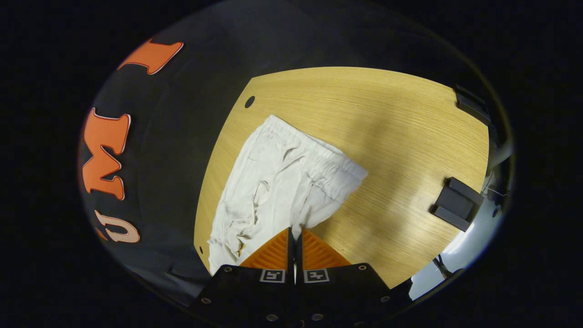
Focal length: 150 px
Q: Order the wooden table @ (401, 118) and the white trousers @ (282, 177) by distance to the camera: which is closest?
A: the wooden table
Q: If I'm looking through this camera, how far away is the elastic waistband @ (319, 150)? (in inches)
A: roughly 9.4 in
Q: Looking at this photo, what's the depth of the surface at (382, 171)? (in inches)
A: roughly 7.0 in
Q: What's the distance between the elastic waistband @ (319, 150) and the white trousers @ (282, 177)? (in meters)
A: roughly 0.092 m
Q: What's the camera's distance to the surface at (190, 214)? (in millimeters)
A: roughly 612 mm
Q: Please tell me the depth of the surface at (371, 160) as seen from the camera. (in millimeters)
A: roughly 191 mm
